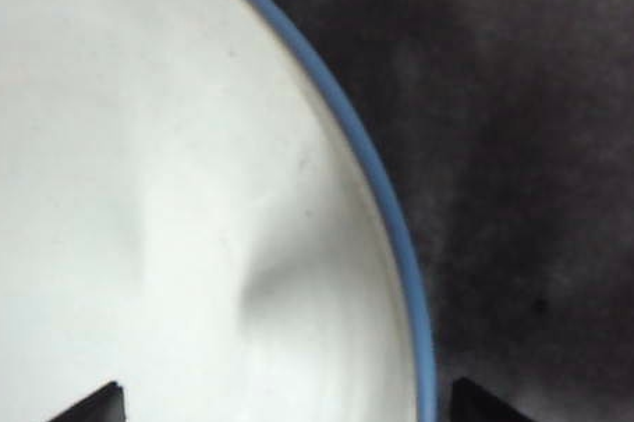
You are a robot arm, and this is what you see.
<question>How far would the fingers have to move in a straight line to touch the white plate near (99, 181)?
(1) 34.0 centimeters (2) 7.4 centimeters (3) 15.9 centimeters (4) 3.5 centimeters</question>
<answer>(2)</answer>
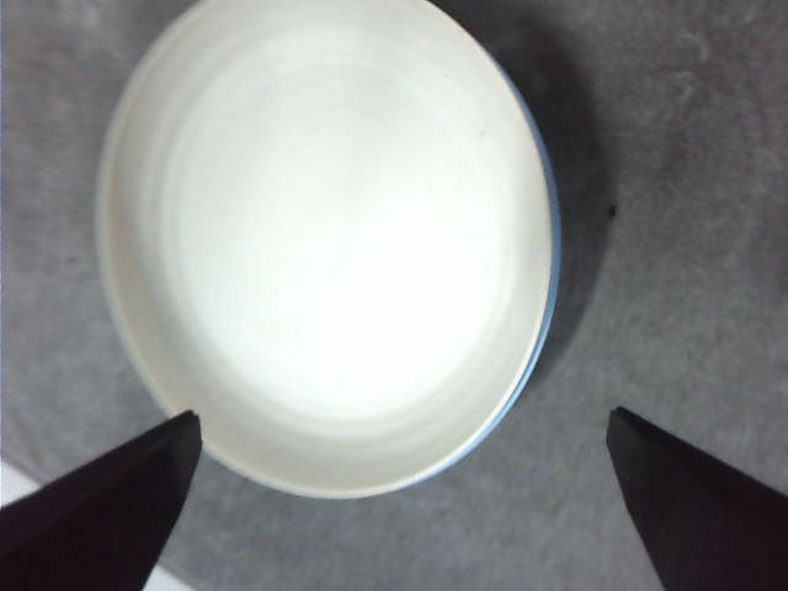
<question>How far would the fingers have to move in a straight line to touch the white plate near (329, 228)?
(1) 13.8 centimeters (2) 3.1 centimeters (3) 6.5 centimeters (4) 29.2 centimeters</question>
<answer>(1)</answer>
